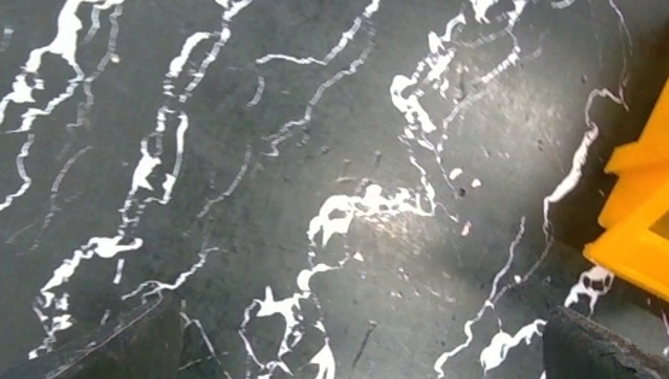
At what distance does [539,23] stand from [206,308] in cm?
22.4

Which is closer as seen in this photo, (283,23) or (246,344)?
(246,344)

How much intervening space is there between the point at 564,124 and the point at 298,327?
17.3 centimetres

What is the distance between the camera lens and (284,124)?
0.306 meters

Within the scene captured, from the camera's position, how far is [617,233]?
270 millimetres

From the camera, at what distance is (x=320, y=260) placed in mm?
299

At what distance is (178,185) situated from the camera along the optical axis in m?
0.297

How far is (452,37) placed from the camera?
1.050 feet

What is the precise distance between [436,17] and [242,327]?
7.22 inches

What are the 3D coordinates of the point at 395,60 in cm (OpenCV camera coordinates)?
(3.1, -6.4, 31.5)

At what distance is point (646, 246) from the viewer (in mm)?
270

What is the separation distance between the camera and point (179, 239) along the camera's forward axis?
294 millimetres

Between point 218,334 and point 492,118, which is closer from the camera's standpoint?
point 218,334

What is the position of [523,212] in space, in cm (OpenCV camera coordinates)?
(9.8, 1.2, 31.3)

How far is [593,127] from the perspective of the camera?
0.322 meters

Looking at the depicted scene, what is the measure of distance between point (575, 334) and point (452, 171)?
19.4cm

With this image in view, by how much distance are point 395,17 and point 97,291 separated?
197mm

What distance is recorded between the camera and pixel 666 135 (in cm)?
27.2

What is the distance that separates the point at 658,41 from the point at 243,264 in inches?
9.91

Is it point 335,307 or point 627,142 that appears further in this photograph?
point 627,142

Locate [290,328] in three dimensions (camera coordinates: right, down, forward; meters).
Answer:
(-0.021, 0.067, 0.294)
